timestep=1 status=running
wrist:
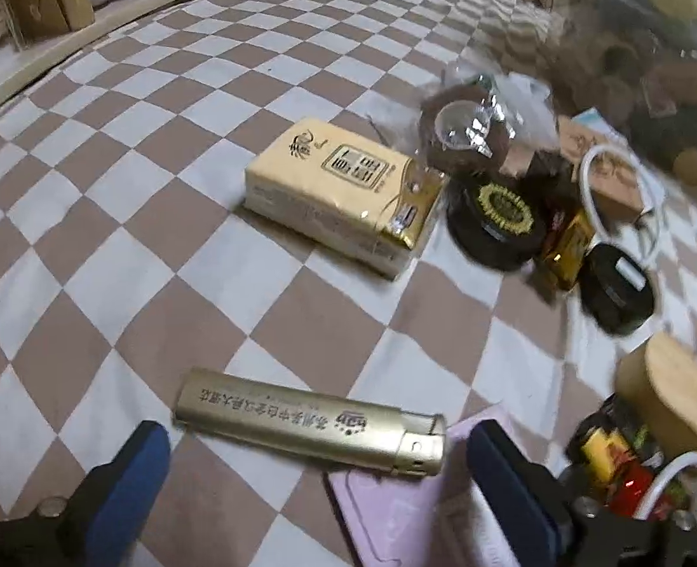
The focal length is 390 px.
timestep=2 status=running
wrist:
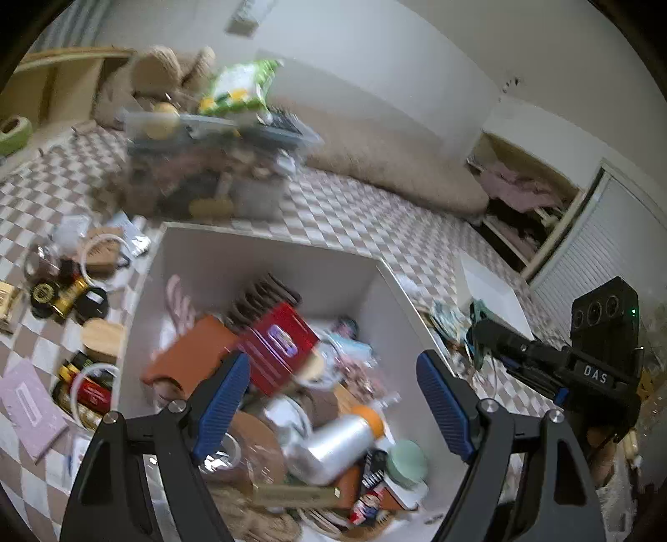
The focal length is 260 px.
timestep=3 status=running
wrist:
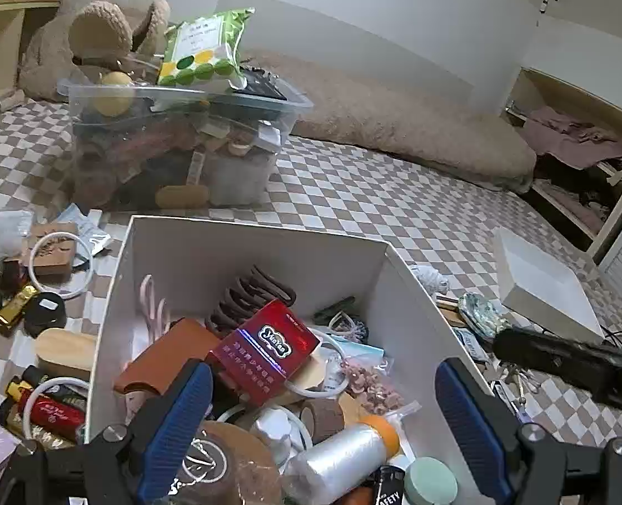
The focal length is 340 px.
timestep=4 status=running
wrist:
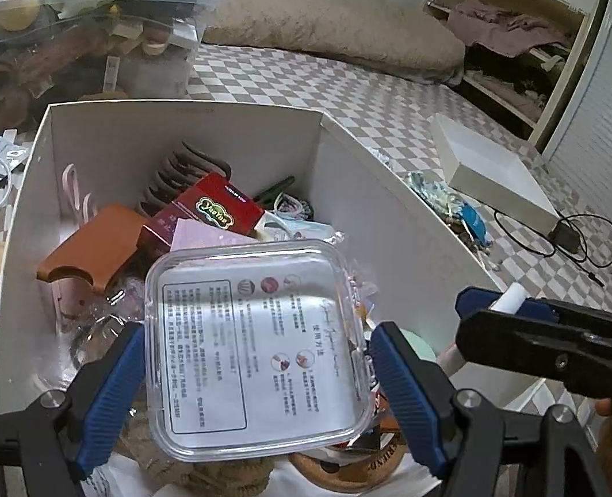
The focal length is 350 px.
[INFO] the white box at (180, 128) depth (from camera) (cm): 27.8
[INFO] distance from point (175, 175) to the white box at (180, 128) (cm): 4.4
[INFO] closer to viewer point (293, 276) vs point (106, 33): point (293, 276)
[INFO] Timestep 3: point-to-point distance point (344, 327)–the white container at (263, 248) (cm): 13.4
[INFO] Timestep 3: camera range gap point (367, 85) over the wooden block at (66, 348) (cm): 81.8
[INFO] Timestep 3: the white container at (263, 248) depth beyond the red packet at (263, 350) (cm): 6.5
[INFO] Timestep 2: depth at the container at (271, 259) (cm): 27.3
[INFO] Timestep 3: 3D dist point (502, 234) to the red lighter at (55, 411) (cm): 94.8
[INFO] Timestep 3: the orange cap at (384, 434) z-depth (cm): 22.7
